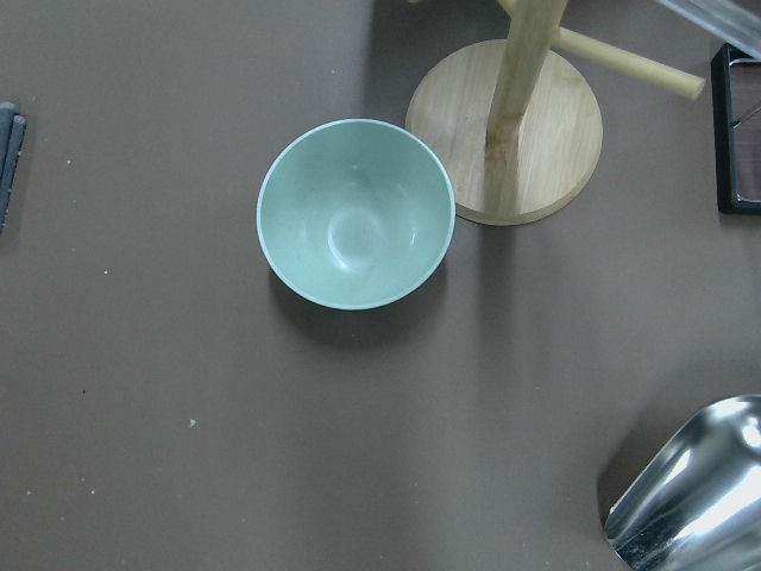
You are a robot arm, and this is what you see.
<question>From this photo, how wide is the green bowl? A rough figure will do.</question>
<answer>That'd be about 13 cm.</answer>
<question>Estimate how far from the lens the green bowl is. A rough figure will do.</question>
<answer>It's 42 cm away.</answer>
